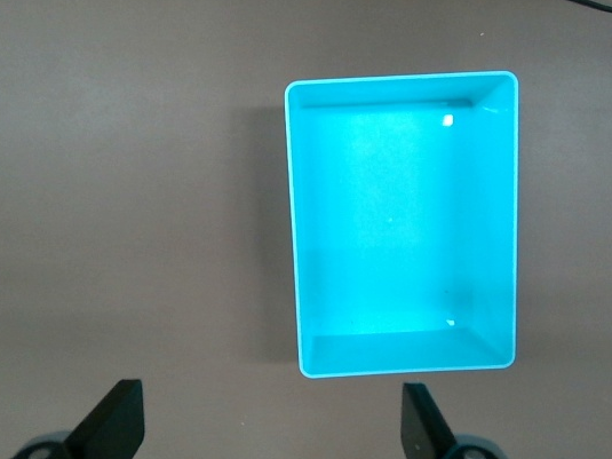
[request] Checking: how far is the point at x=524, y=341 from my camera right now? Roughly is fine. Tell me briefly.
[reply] It's roughly 587 millimeters from the lens.
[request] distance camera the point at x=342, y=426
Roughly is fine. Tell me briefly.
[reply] It's about 604 millimeters away.
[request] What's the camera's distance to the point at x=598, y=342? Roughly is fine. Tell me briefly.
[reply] That's 587 millimeters.
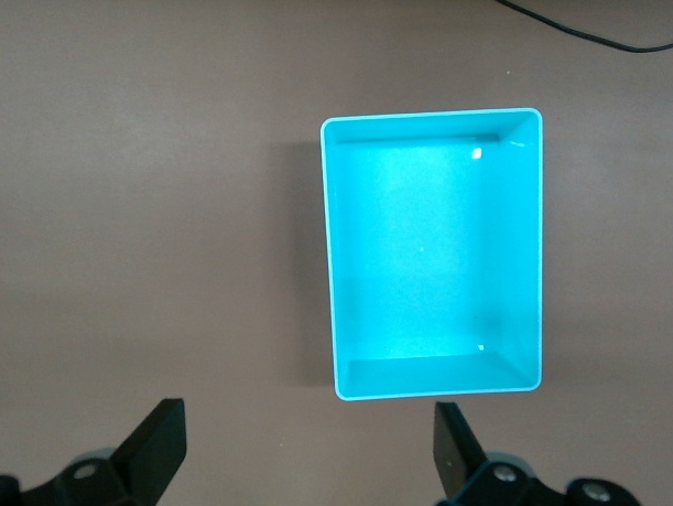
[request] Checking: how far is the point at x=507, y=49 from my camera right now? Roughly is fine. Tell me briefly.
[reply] It's roughly 540 millimeters from the lens.
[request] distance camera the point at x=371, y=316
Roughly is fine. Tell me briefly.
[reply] It's about 580 millimeters away.
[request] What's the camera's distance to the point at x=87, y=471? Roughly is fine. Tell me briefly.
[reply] That's 106 millimeters.
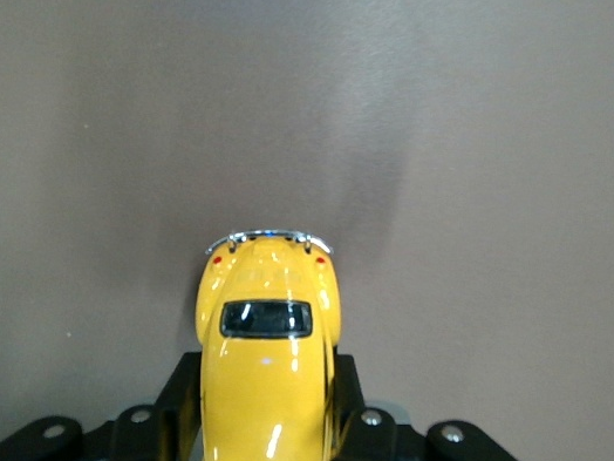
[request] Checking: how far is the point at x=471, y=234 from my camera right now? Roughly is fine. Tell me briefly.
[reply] It's roughly 185 millimeters from the lens.
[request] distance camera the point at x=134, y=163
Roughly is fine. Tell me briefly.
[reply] It's about 171 millimeters away.
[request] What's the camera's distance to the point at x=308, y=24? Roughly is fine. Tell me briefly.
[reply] That's 172 millimeters.
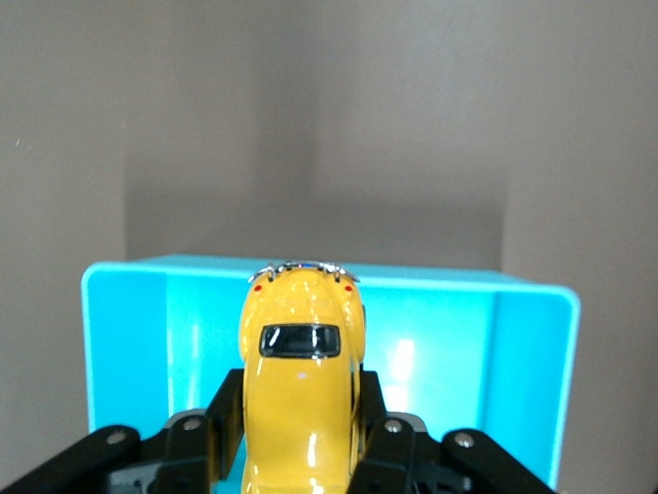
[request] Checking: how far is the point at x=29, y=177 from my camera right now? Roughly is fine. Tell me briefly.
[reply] It's roughly 344 millimeters from the lens.
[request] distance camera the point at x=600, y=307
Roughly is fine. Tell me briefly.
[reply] It's about 342 millimeters away.
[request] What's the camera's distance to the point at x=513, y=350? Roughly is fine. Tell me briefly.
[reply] That's 300 millimeters.
